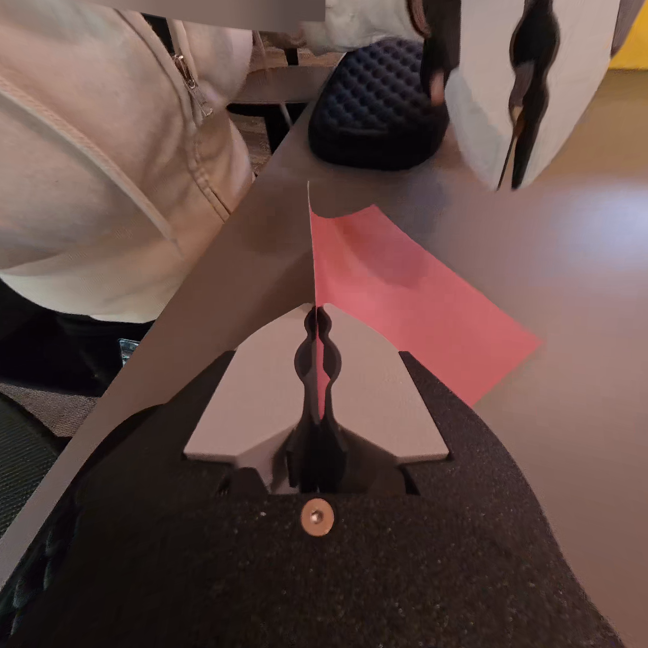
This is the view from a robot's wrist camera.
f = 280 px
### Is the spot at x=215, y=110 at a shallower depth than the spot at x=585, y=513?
no

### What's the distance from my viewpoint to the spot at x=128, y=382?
19.7 cm

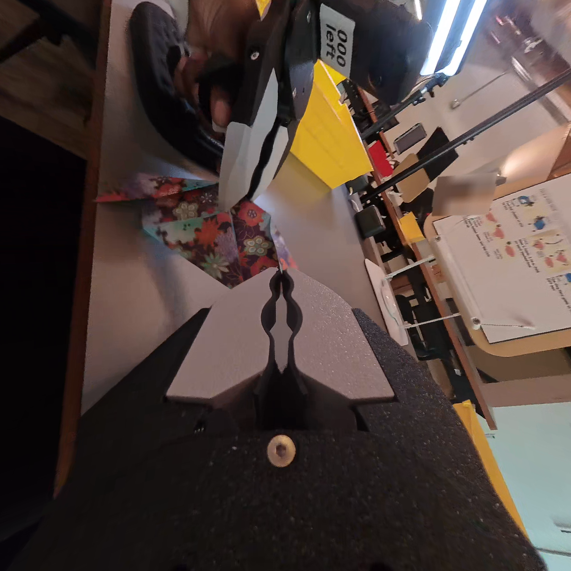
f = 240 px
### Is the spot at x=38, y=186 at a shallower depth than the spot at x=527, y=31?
yes

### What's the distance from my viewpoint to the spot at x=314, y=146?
45.1 cm

